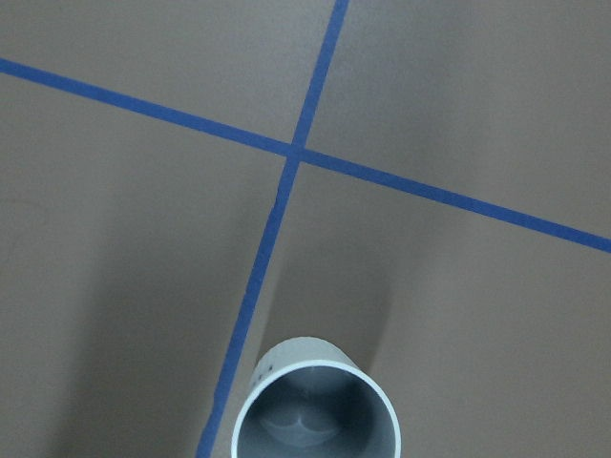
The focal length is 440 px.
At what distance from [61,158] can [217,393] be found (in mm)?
197

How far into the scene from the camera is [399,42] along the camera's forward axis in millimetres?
335

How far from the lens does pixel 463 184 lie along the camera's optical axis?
32.9cm

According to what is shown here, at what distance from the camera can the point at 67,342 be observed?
0.299m

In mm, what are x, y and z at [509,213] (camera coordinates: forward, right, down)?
(329, 151, -11)

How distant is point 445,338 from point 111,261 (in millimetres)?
242

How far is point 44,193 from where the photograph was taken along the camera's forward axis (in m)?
0.307

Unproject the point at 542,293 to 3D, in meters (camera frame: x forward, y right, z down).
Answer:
(0.325, 0.174, 0.049)

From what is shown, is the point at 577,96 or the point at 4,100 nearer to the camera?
the point at 4,100

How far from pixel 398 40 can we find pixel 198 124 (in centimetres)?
16.4

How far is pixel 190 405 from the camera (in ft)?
0.988

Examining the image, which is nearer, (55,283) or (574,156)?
(55,283)

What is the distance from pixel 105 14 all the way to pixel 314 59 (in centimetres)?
15.6

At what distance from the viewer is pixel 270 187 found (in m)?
0.319

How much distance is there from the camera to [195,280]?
30.9 centimetres

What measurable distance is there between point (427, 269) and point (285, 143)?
0.452 feet

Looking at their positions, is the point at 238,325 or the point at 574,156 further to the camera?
the point at 574,156

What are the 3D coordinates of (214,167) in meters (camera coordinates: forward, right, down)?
(0.317, -0.066, -0.043)

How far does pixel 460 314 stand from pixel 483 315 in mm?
17

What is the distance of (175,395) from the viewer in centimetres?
30.1

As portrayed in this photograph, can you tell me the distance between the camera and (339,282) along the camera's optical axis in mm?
316
